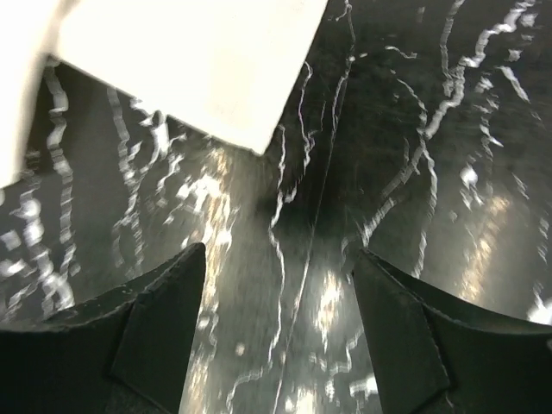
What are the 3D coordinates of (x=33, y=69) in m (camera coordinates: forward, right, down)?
(0.164, -0.121, -0.070)

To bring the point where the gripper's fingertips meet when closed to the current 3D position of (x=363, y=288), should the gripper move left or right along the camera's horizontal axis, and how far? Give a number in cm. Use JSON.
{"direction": "right", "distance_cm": 3.4}

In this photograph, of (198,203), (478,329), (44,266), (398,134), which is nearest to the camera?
(478,329)

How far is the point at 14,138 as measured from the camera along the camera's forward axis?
17.4cm

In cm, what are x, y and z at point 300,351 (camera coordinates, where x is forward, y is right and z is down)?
(20.2, 1.3, 8.4)

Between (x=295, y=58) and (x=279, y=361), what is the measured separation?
17.2 cm

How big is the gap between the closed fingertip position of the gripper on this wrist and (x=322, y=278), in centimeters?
4.9

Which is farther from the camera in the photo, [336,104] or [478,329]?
[336,104]

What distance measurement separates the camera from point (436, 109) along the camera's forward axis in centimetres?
15.7

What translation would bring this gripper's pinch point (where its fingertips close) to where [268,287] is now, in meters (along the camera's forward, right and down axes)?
(0.046, -0.004, 0.025)

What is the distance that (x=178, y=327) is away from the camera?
112mm

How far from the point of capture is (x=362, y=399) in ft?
0.666

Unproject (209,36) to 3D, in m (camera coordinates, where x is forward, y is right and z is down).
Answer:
(0.164, -0.034, -0.085)

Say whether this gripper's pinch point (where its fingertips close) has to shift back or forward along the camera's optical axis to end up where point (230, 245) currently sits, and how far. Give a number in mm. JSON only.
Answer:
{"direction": "forward", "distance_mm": 43}

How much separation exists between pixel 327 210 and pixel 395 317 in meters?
0.089

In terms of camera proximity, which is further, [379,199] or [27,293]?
[27,293]

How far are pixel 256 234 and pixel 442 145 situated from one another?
4.11 inches

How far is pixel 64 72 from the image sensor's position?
183mm

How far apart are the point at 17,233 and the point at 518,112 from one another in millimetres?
291

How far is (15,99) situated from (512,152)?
0.795ft

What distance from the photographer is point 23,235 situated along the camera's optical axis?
215mm

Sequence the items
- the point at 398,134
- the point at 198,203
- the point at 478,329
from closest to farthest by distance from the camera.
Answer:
the point at 478,329, the point at 398,134, the point at 198,203

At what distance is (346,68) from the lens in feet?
0.521

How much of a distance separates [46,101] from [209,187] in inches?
4.17

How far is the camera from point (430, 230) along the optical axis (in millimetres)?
171

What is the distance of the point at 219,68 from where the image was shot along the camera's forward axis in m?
0.167

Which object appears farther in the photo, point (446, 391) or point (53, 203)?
point (53, 203)
